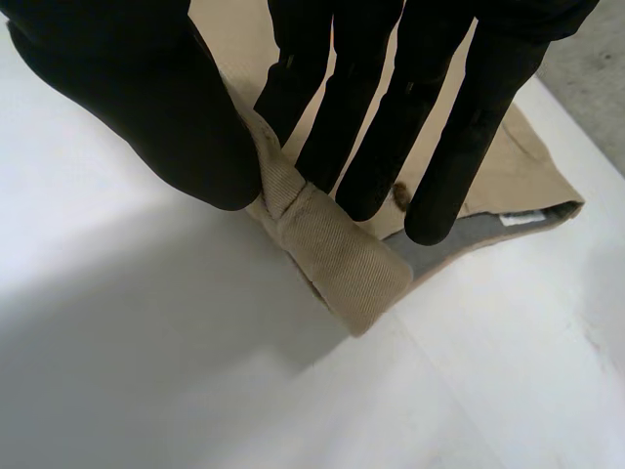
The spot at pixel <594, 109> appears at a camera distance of 56.6 cm.
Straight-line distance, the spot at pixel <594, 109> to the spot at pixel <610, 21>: 11.6 cm.
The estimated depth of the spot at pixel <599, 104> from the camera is 56.0 cm.
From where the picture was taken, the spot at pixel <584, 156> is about 54.3 cm away.
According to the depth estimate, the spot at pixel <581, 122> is 58.0 cm from the camera.
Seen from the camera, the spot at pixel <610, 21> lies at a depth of 51.9 cm.
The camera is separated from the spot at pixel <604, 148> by 57.3 cm.
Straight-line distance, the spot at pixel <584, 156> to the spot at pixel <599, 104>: 8.9 cm.
